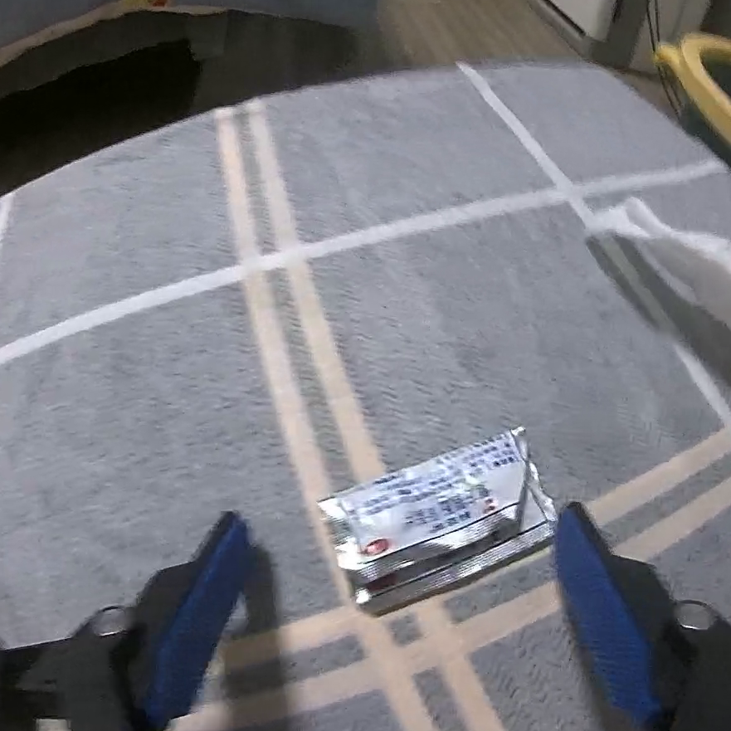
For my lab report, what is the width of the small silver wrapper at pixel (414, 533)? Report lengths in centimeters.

3.3 cm

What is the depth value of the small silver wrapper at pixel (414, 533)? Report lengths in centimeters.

12.0 cm

